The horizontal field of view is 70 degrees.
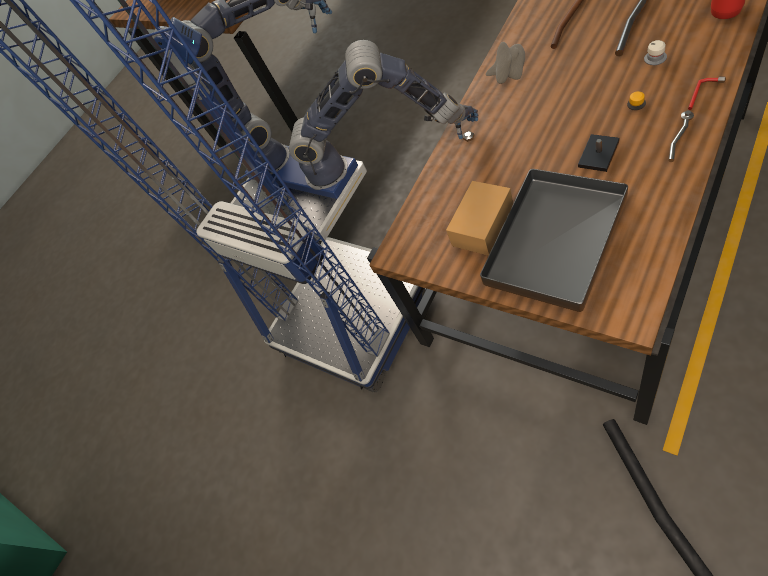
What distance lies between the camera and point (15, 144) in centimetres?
417.5

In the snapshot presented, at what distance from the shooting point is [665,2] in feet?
6.54

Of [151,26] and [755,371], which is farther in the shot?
[151,26]

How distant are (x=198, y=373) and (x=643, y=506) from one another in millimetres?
2092

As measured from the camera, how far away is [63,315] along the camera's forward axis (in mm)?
3361

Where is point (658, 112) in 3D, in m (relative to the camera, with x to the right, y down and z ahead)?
(0.884, -0.565, 1.760)

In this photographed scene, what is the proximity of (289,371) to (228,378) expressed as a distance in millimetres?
338

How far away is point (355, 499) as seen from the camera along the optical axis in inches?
87.94

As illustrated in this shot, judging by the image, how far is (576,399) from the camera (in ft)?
7.08

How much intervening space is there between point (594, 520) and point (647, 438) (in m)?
0.36

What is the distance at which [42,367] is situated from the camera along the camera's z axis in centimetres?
319.1

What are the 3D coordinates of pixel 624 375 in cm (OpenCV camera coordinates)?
(94.4, 34.3, 214.6)

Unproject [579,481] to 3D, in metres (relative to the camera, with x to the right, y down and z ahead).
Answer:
(0.718, 0.711, 2.009)

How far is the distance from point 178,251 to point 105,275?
1.726 feet

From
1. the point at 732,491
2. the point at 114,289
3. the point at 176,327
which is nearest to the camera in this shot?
the point at 732,491

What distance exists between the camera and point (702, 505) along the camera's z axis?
185.5 cm

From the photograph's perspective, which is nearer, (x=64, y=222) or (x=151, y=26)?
(x=151, y=26)

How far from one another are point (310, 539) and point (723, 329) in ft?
5.99

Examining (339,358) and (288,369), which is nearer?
(339,358)

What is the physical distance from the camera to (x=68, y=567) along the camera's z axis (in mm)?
2489

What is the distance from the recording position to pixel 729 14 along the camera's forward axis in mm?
1842

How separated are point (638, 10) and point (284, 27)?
298.8cm

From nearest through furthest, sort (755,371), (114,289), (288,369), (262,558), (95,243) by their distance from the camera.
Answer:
(755,371)
(262,558)
(288,369)
(114,289)
(95,243)
